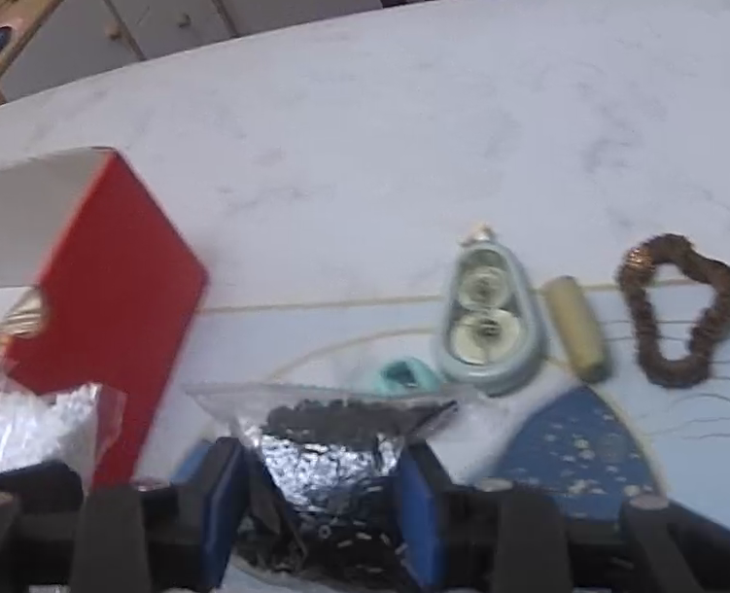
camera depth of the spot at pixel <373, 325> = 37.5 centimetres.
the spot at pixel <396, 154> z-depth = 45.3 centimetres.
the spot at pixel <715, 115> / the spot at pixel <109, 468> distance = 39.1 centimetres.
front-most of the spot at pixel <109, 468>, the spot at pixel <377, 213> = The spot at pixel <109, 468>.
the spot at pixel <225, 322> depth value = 40.9 centimetres.
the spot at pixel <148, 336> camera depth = 38.0 centimetres.
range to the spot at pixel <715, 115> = 38.5 centimetres.
